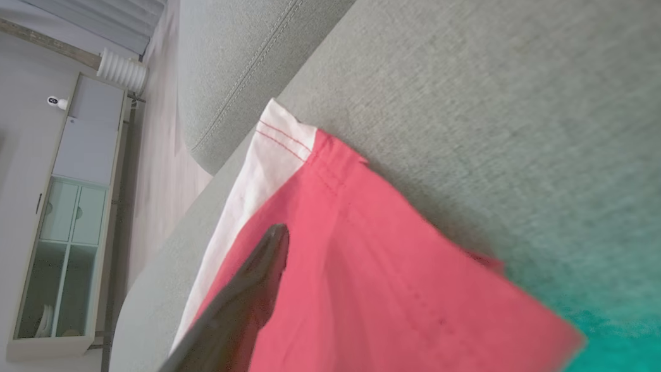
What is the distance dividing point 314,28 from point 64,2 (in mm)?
3919

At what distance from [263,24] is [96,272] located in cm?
209.9

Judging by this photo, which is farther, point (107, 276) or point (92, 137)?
point (92, 137)

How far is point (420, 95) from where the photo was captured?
97mm

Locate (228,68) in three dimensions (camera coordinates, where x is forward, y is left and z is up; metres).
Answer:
(0.371, 0.116, 0.134)

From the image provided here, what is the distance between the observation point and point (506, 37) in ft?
0.262

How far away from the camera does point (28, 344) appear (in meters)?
1.492

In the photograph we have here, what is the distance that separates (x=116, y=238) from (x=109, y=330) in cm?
69.5

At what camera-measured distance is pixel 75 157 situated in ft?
6.909

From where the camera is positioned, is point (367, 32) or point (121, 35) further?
point (121, 35)

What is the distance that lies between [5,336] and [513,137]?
2.535m

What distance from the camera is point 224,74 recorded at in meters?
0.375

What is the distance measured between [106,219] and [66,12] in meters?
2.368

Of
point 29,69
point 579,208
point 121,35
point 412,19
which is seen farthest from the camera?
point 121,35

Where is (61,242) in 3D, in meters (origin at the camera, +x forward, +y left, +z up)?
(1.791, 1.526, -0.322)

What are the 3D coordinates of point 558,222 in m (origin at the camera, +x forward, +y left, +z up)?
(0.061, -0.047, -0.007)

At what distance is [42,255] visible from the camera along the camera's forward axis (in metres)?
1.744

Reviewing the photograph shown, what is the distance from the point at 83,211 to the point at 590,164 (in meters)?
2.466

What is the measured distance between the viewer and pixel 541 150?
0.215 feet

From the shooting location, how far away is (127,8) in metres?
3.149

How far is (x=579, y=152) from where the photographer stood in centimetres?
6.0

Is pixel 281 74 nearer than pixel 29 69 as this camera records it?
Yes

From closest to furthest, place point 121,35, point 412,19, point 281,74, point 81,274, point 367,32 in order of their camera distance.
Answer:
point 412,19 < point 367,32 < point 281,74 < point 81,274 < point 121,35
